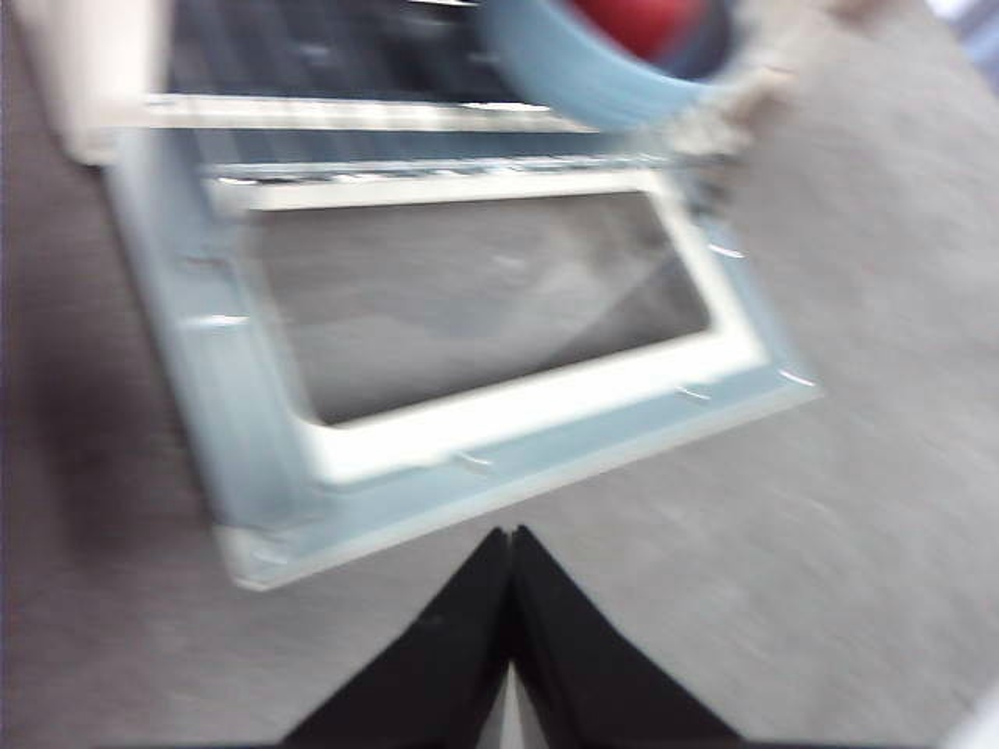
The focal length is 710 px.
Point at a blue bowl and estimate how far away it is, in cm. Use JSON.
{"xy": [556, 58], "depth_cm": 31.2}
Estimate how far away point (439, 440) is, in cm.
30.2
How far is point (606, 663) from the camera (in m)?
0.076
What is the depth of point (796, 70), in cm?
38.2
